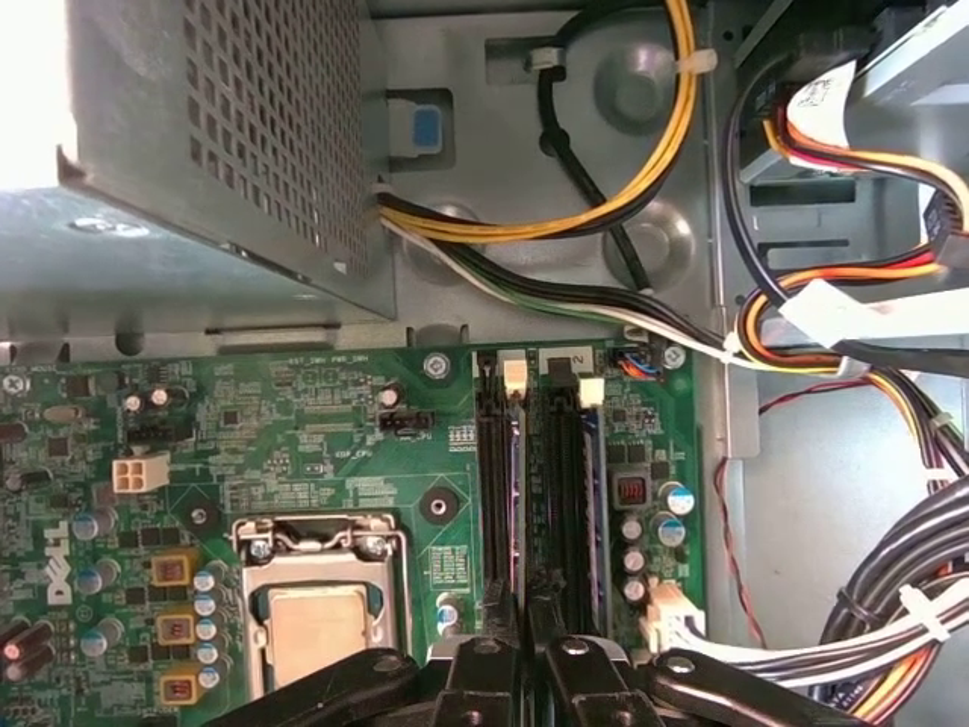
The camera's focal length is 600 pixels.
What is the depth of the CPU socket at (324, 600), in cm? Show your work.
True size ≈ 5.0 cm
Endpoints: (244, 609), (408, 591)
Size in the image = √((408 − 244)² + (609 − 591)²) = 165 px
Distance = focal length × true size ÷ size in the image = 600 × 5.0 ÷ 165 = 18.2 cm
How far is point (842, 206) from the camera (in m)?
0.188
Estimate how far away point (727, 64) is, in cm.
18.5
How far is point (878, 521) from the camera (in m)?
0.199
